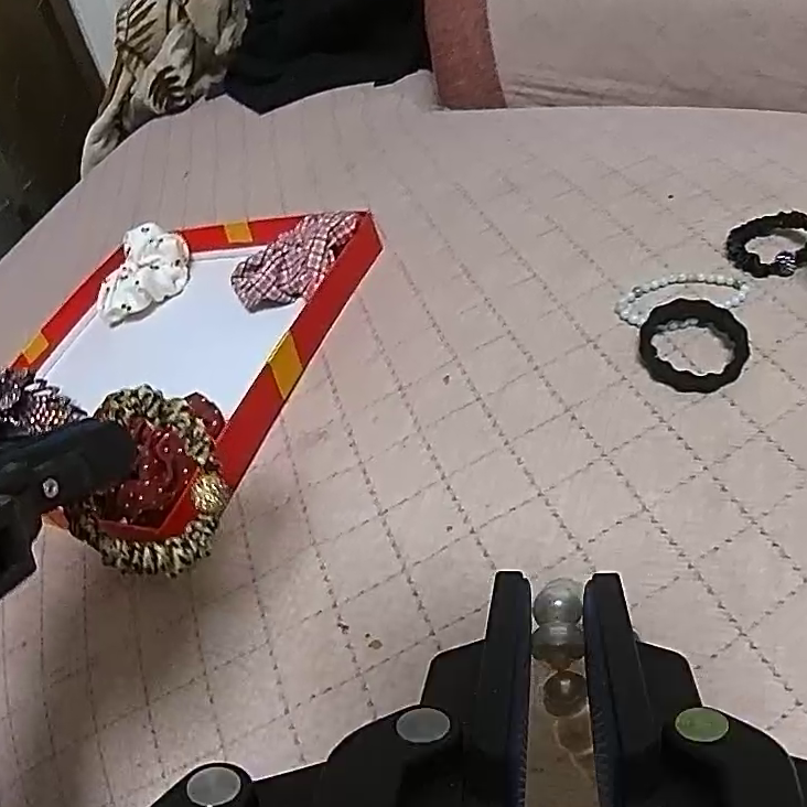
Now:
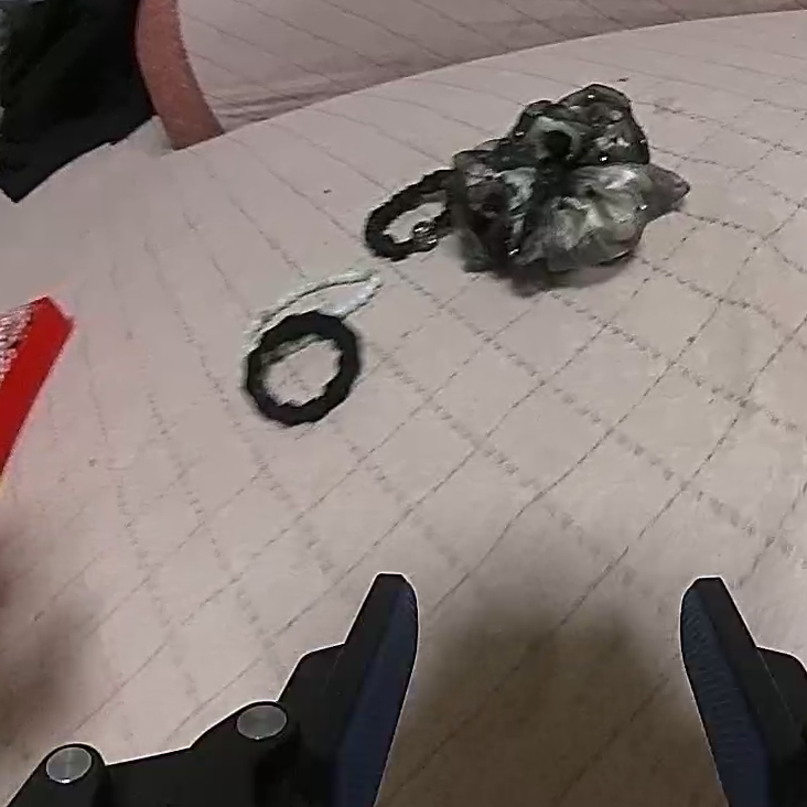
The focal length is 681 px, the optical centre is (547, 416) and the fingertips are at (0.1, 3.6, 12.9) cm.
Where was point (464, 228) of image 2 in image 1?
out of view
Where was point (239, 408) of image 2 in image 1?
[625, 365]
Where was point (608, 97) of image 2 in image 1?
out of view
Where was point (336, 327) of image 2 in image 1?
[726, 319]
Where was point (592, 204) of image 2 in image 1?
out of view
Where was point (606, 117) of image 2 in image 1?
out of view
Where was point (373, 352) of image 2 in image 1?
[754, 348]
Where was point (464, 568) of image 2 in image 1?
out of view
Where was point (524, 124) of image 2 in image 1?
out of view
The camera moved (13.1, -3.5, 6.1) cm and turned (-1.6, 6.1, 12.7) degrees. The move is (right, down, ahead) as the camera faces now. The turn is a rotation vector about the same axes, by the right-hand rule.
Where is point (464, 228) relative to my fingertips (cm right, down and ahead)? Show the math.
Same point in image 1: out of view, so can't triangulate
Depth: about 28.6 cm
Right of the camera: about -3.6 cm
Down from the camera: about -8.1 cm
From the fingertips = (right, down, depth) - fingertips = (-3.6, -8.1, 28.6) - (0.1, 3.6, 12.9) = (-3.7, -11.7, 15.7) cm
Between the fingers? no
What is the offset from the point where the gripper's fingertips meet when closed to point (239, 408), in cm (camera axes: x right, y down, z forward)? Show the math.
Same point in image 1: (625, 365)
Lens distortion: too large to triangulate
Depth: about 27.8 cm
Right of the camera: about -13.6 cm
Down from the camera: about -0.4 cm
From the fingertips = (right, down, depth) - fingertips = (-13.6, -0.4, 27.8) - (0.1, 3.6, 12.9) = (-13.7, -4.0, 14.9) cm
Between the fingers? no
